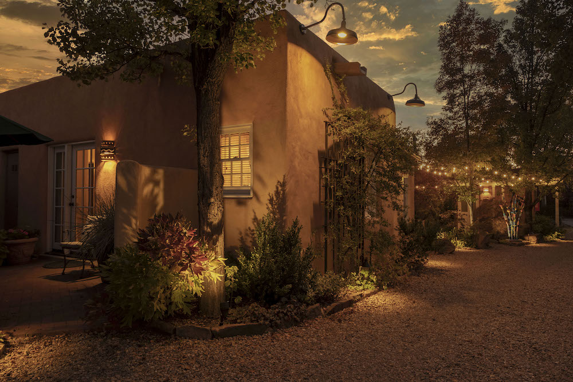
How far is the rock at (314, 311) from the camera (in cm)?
457.8
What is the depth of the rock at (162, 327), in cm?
395.5
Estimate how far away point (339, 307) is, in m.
4.934
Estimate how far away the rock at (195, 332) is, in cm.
386.1
